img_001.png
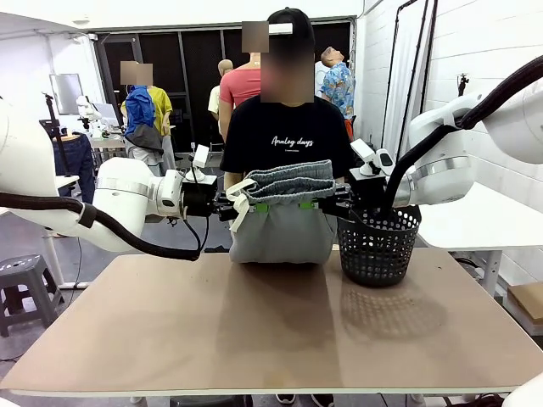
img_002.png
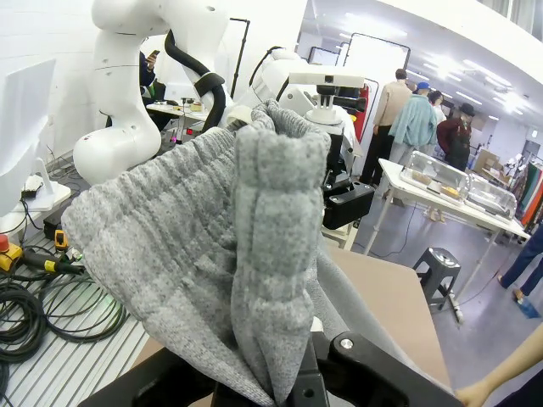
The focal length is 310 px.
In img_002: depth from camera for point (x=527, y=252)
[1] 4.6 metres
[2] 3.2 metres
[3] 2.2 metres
3

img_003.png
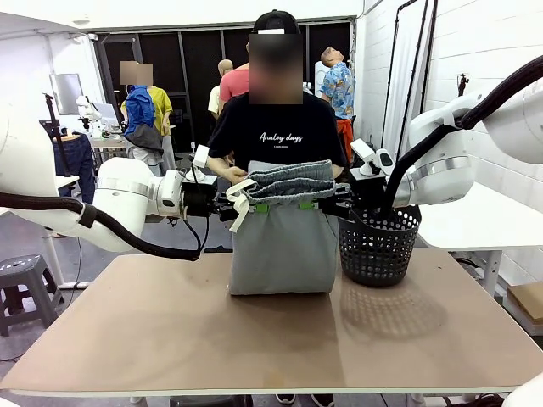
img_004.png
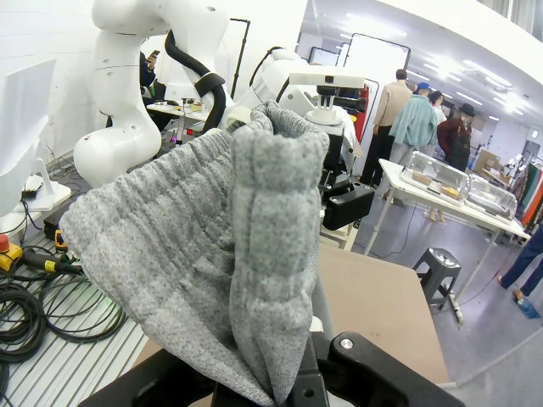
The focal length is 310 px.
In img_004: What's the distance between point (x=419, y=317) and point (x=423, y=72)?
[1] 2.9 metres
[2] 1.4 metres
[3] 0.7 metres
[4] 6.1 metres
4

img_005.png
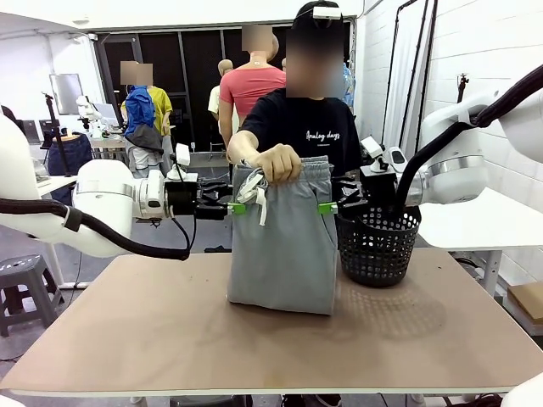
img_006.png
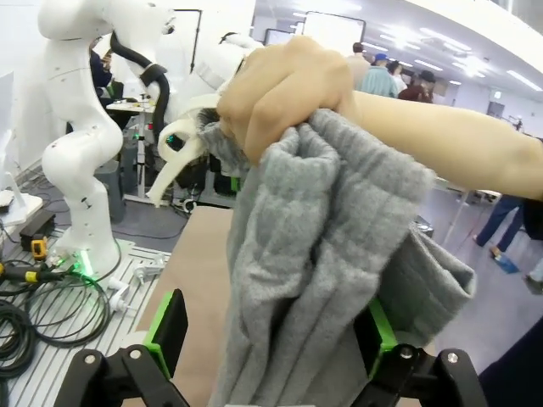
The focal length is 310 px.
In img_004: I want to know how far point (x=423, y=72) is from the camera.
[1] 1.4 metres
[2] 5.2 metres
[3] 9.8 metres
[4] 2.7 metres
2

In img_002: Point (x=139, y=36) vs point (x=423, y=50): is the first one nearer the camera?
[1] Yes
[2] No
1

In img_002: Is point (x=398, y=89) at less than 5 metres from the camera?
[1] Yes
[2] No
1

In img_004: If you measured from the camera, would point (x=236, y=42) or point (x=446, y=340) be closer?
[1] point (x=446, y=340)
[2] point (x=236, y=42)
1

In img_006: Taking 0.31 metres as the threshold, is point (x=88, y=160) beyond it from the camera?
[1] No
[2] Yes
2

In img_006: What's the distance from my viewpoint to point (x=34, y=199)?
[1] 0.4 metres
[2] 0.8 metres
2

